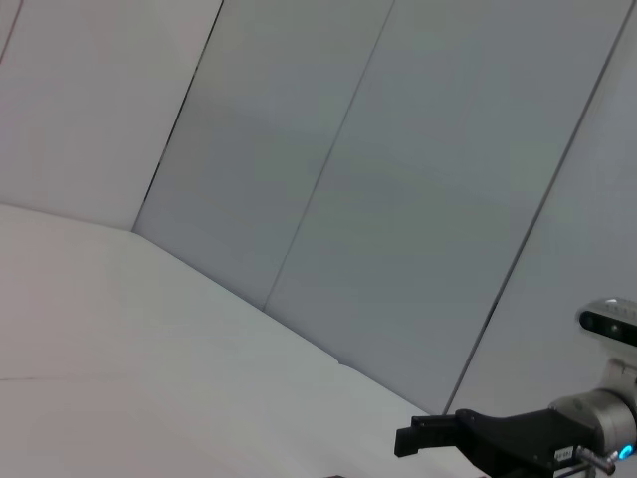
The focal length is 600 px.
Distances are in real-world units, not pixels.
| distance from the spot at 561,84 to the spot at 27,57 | 0.839 meters. |
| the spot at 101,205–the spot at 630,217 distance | 0.939 meters. |
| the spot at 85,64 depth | 1.081 meters. |
